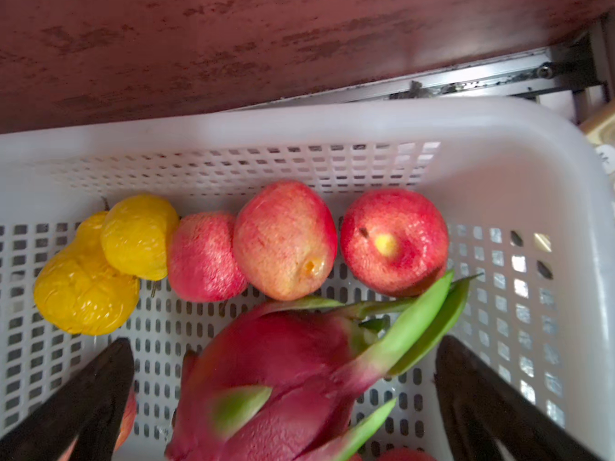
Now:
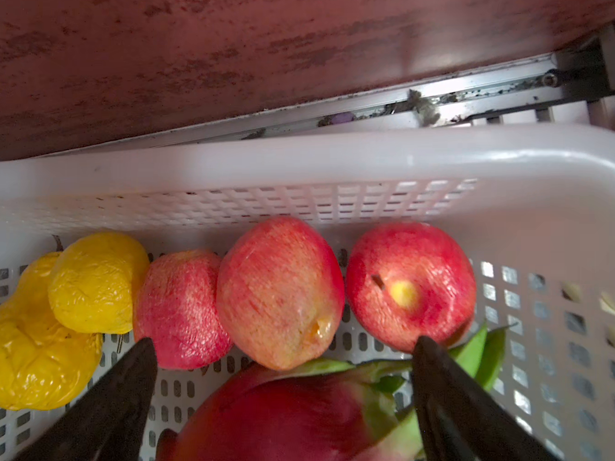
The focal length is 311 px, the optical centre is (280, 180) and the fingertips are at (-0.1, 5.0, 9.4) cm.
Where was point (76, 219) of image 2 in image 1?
[123, 180]
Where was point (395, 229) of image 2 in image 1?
[381, 192]
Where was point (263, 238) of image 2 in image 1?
[270, 193]
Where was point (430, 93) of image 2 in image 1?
[431, 84]
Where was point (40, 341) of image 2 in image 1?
[94, 276]
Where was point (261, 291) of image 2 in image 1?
[267, 231]
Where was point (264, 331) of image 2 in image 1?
[269, 262]
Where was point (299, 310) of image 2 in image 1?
[296, 246]
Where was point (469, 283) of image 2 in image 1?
[440, 237]
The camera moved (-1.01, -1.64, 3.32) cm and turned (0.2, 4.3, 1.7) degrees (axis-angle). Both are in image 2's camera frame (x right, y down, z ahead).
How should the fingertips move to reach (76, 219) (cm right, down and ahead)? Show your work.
Same point in image 1: (123, 180)
Lens distortion: small
With the camera's turn undone = (123, 180) rotated by (-0.2, -4.3, -1.7) degrees = (93, 186)
Parallax in y = 186 - 219 = -33 px
Pixels from centre = 186 - 180 = 6 px
Depth = (focal length · move down - pixels from centre · move ahead) / parallax = (311 · (-1.64) - 6 · 3.32) / (-33) = (-510.04 - 19.92) / (-33) = -529.96 / (-33) = 16.1 cm
Right of the camera = (x - centre x) · depth / focal length = (76 - 280) · 16.1 / 311 = -10.6 cm
Down from the camera = (y - centre y) · depth / focal length = (219 - 180) · 16.1 / 311 = 2.0 cm
Offset = (right, down, depth) - fingertips = (-10.6, 2.0, 16.1) - (-0.1, 5.0, 9.4) = (-10.5, -3.0, 6.7) cm
Between the fingers? no
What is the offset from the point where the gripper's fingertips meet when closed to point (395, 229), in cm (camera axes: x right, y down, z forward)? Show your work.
Same point in image 1: (381, 192)
Lens distortion: small
With the camera's turn undone = (381, 192) rotated by (-0.2, -4.3, -1.7) degrees = (356, 190)
Parallax in x = 356 - 395 = -39 px
Pixels from centre = 356 - 280 = 76 px
Depth = (focal length · move right - pixels from centre · move ahead) / parallax = (311 · (-1.01) - 76 · 3.32) / (-39) = (-314.11 - 252.32) / (-39) = -566.43 / (-39) = 14.5 cm
Right of the camera = (x - centre x) · depth / focal length = (395 - 280) · 14.5 / 311 = 5.4 cm
Down from the camera = (y - centre y) · depth / focal length = (229 - 180) · 14.5 / 311 = 2.3 cm
Offset = (right, down, depth) - fingertips = (5.4, 2.3, 14.5) - (-0.1, 5.0, 9.4) = (5.5, -2.7, 5.1) cm
Between the fingers? no
